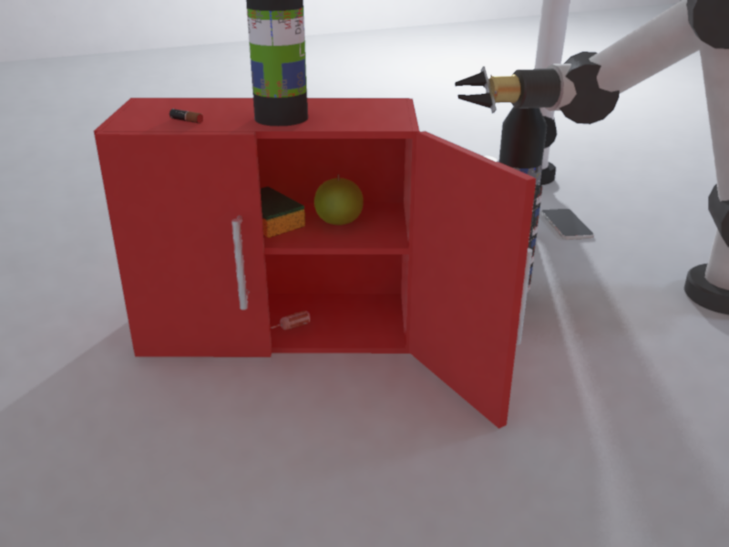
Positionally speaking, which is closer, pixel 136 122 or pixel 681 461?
pixel 681 461

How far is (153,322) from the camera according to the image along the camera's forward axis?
1095 millimetres

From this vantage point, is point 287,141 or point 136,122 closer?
point 136,122

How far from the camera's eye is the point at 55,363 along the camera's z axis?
3.657ft

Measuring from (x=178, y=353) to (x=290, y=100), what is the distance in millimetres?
431

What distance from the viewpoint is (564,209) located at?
5.332 feet

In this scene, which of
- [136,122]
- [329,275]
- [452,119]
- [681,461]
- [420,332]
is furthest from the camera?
[452,119]

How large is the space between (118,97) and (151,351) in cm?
167.1

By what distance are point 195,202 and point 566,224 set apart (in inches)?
34.10

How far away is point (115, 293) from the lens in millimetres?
1307

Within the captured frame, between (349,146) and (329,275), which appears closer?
(349,146)

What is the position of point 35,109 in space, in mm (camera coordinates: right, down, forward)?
(-1088, -540, 2379)

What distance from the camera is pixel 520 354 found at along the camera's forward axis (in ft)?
3.728

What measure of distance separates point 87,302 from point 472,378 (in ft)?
2.314

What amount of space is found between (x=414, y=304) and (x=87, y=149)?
1.322m

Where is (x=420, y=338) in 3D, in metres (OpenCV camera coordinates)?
(0.085, 0.099, 1.093)

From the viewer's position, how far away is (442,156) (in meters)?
0.930

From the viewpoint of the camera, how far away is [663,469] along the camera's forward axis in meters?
0.911

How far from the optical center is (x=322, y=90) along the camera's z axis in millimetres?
2601

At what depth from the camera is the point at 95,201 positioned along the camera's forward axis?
1.690m

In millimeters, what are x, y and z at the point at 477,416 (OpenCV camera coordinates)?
(157, 199, 1003)

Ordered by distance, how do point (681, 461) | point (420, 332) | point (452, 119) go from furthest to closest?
point (452, 119) > point (420, 332) > point (681, 461)

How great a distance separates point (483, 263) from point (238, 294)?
37.6 cm
